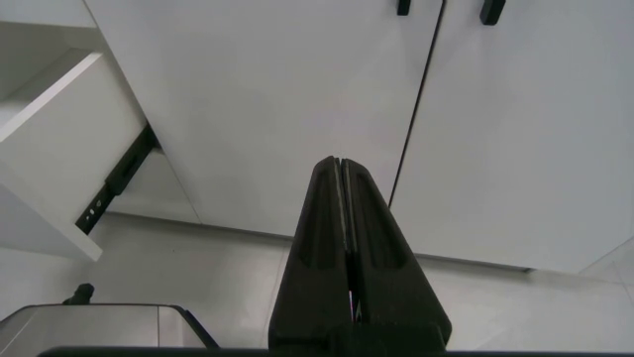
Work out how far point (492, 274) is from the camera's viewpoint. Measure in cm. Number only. 68.7
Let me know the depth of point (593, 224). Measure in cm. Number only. 51.3
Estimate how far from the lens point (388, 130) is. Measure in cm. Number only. 42.5
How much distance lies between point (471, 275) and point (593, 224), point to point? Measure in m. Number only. 0.246
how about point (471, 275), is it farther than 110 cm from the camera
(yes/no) no
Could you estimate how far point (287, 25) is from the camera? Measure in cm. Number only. 33.5
